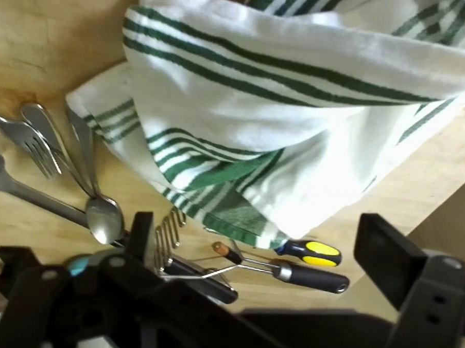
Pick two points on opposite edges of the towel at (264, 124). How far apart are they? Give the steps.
Physical span ≈ 30.7 cm
Opposite edges: (88, 124), (445, 124)
Apparent span = 445 - 88 = 357 px
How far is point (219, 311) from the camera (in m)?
0.087
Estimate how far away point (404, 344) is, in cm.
7.4
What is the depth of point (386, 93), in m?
0.223
